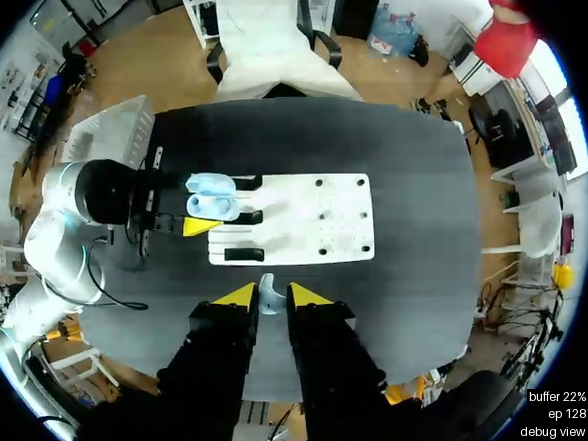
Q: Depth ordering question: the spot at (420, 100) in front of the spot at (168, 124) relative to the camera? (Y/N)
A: N
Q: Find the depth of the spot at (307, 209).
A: The spot at (307, 209) is at a depth of 35.2 centimetres.
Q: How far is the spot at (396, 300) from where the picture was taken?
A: The spot at (396, 300) appears at a camera distance of 34.9 centimetres.
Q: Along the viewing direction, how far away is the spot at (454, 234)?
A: From where the picture was taken, the spot at (454, 234) is about 37.1 centimetres away.
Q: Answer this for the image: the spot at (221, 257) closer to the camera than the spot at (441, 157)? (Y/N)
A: Y
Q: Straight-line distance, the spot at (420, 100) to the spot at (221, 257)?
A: The segment joining the spot at (420, 100) and the spot at (221, 257) has a length of 182.8 centimetres.
